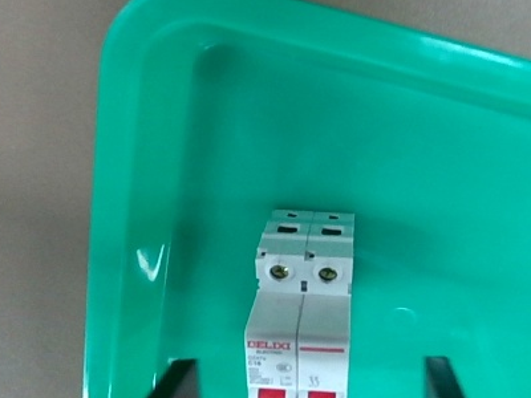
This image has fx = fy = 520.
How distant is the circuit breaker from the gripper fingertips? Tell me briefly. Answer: The circuit breaker sits 1.8 centimeters from the gripper's fingertips.
